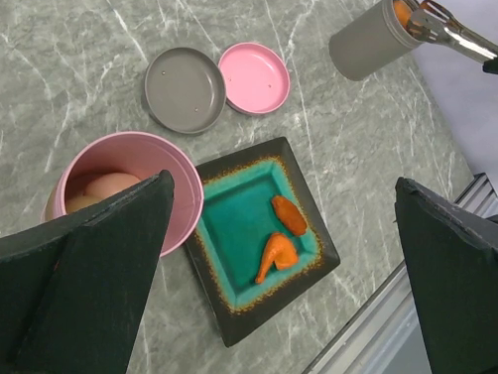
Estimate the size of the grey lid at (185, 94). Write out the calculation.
Real span ≈ 11.2 cm
Edge pixels: (185, 48), (185, 133)
Apparent span = 133 − 48 = 85 px
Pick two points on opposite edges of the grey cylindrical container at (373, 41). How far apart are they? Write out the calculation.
Real span ≈ 9.8 cm
Edge pixels: (364, 13), (392, 61)
Apparent span = √((392 − 364)² + (61 − 13)²) = 56 px
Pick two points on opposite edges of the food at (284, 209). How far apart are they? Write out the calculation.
Real span ≈ 6.7 cm
Edge pixels: (274, 196), (304, 232)
Apparent span = √((304 − 274)² + (232 − 196)²) = 47 px
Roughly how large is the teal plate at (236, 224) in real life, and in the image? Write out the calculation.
Real span ≈ 20.8 cm
Edge pixels: (224, 156), (284, 306)
Apparent span = √((284 − 224)² + (306 − 156)²) = 162 px
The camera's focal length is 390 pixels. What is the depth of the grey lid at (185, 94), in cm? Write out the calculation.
Depth = focal length × real span / apparent span = 390 × 11.2 / 85 = 51.4 cm
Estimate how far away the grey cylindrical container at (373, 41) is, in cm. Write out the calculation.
Depth = focal length × real span / apparent span = 390 × 9.8 / 56 = 68.3 cm
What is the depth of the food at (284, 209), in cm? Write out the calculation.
Depth = focal length × real span / apparent span = 390 × 6.7 / 47 = 55.6 cm
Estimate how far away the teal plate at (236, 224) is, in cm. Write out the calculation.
Depth = focal length × real span / apparent span = 390 × 20.8 / 162 = 50.1 cm
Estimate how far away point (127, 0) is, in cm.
51.9
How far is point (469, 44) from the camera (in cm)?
60.0
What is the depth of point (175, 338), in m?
0.427
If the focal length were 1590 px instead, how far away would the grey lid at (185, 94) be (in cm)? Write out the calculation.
Depth = focal length × real span / apparent span = 1590 × 11.2 / 85 = 209.5 cm
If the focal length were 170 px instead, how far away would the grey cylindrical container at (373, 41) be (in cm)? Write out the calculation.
Depth = focal length × real span / apparent span = 170 × 9.8 / 56 = 29.8 cm
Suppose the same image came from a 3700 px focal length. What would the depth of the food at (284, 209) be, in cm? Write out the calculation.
Depth = focal length × real span / apparent span = 3700 × 6.7 / 47 = 527.4 cm
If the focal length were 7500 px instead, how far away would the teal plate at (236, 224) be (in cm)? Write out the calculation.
Depth = focal length × real span / apparent span = 7500 × 20.8 / 162 = 963.0 cm
